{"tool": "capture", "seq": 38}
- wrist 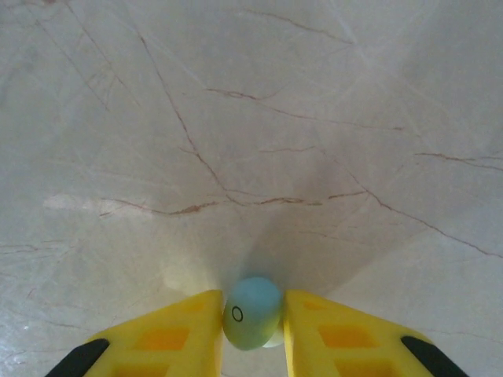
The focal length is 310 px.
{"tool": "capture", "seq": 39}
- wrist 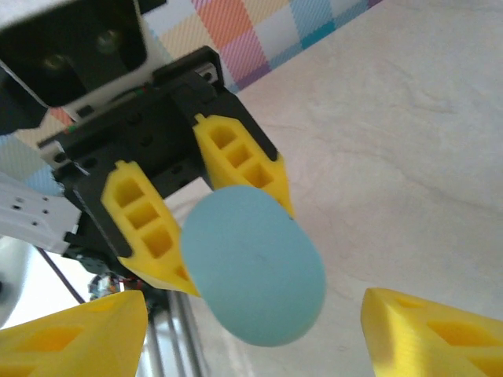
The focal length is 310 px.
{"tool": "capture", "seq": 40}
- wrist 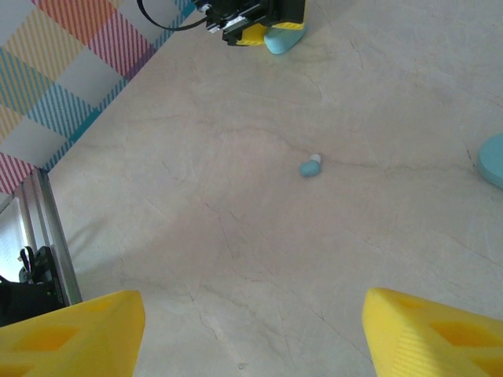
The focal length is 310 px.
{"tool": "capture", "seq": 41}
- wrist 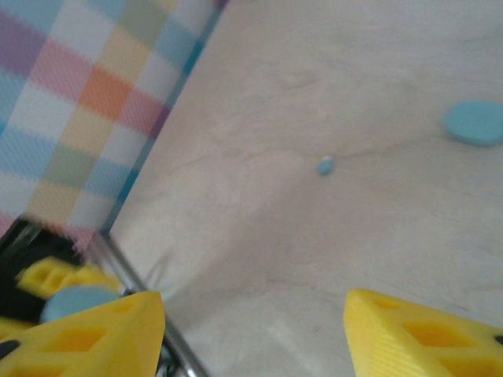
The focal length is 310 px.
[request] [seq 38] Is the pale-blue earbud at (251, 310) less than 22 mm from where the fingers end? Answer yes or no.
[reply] Yes
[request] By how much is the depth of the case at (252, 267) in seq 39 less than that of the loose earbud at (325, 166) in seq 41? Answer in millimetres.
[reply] 320 mm
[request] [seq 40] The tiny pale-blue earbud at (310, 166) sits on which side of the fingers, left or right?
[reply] Right
